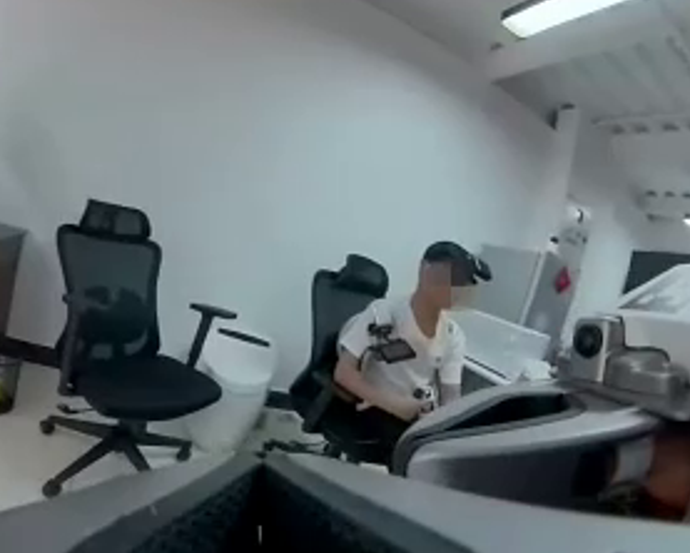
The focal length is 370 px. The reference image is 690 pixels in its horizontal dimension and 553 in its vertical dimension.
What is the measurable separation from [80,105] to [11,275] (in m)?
0.96

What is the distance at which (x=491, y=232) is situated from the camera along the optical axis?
2943 mm

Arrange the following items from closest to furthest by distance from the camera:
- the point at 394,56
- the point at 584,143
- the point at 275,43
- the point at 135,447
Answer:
the point at 135,447 → the point at 275,43 → the point at 394,56 → the point at 584,143

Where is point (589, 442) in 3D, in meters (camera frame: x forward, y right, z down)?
(0.131, 0.094, 0.061)

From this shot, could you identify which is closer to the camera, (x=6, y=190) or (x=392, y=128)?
(x=6, y=190)

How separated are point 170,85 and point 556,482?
84.07 inches

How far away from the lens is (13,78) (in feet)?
4.23

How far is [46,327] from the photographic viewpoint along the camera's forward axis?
158.6cm

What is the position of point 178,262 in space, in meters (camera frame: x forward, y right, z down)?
(1.879, -0.889, -0.074)

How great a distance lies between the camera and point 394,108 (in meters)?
2.35

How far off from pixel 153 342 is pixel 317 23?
2.03m

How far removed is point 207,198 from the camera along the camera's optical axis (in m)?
1.90

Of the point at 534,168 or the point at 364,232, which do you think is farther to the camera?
the point at 534,168

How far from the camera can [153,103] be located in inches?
65.73

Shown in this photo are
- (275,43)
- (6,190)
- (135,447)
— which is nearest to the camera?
(135,447)

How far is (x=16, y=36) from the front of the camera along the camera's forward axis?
1.25 m

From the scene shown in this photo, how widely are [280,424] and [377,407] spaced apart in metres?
0.85

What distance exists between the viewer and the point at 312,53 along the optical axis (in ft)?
6.67

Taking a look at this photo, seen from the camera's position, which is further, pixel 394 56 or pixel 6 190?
pixel 394 56

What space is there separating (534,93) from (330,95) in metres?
1.92

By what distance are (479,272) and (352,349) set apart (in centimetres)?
54.5

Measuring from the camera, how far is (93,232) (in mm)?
1358

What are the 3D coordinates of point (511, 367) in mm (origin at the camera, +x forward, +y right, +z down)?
(1841, 832, 442)
